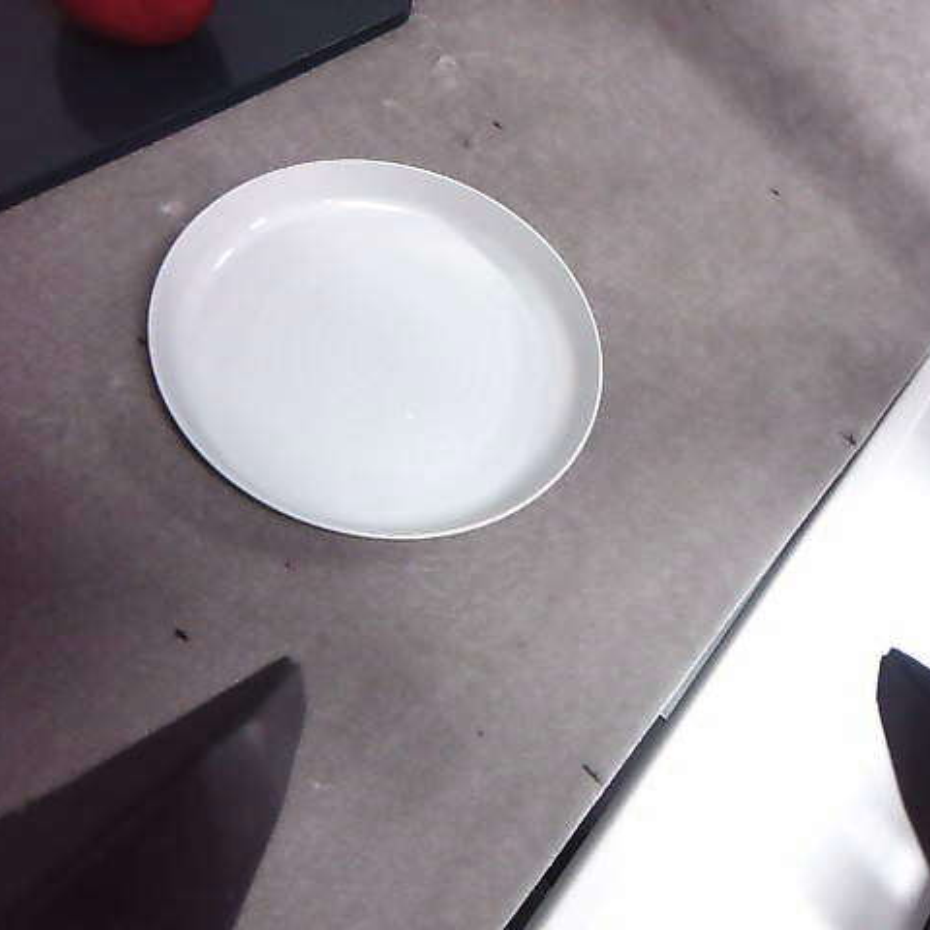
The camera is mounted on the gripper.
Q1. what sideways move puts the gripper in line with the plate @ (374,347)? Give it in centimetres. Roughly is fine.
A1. left 10 cm

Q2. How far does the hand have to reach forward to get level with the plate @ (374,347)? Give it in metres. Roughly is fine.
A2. approx. 0.28 m

